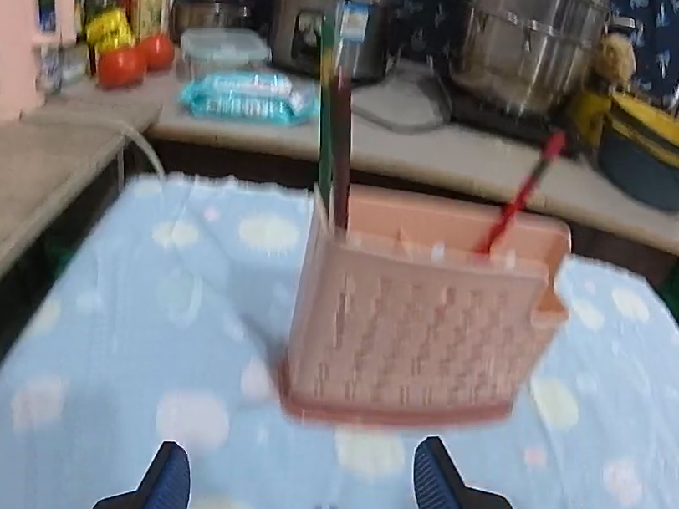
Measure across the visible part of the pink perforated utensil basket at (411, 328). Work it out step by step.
Real size: about 16.0 cm
Edge pixels: (409, 425), (445, 198)
Size in the image = sqrt((445 - 409)^2 + (425 - 198)^2) = 230 px
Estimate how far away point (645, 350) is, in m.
0.480
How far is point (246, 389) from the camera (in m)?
0.364
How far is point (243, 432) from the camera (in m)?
0.337
